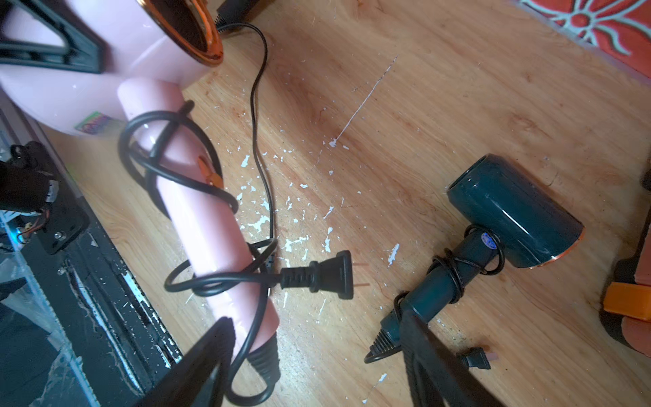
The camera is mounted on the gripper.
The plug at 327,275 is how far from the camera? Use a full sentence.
The range from the camera to the plug at 327,275 is 137 mm.

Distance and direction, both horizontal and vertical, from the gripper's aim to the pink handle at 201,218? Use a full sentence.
The alignment correction needed for the pink handle at 201,218 in the gripper's frame is 69 mm left and 20 mm up.

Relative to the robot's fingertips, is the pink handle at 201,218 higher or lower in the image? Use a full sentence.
In the image, the pink handle at 201,218 appears higher than the robot's fingertips.

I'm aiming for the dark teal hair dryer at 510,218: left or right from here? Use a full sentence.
Relative to my fingers, the dark teal hair dryer at 510,218 is on my right.

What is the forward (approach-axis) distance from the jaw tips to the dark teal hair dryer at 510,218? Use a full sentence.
Projected onto the approach axis, the distance from the fingertips to the dark teal hair dryer at 510,218 comes to 149 mm.

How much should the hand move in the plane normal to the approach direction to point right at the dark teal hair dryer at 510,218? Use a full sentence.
It's 205 mm right and 39 mm down in the gripper's frame.

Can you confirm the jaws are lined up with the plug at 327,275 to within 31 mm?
yes

